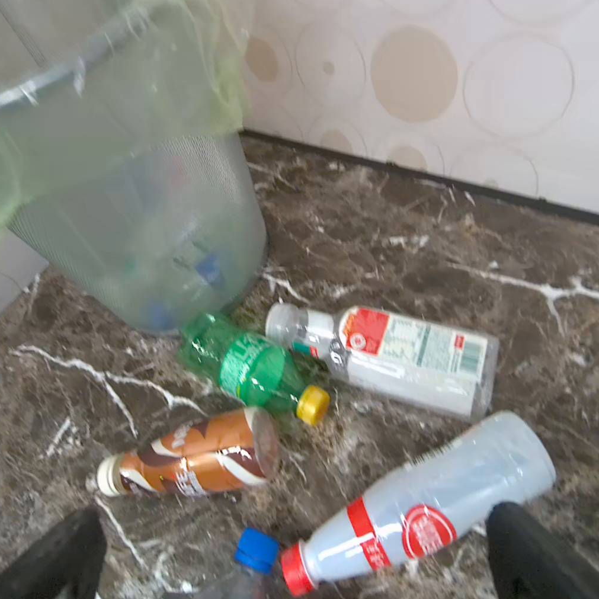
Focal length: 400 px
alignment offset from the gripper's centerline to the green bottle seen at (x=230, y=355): left by 6 centimeters / down by 11 centimeters
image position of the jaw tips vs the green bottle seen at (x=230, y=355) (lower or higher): lower
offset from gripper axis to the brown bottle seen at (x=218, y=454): left by 6 centimeters / down by 15 centimeters
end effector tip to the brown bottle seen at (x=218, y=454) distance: 24 centimeters
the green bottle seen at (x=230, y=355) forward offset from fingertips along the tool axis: 24 centimeters
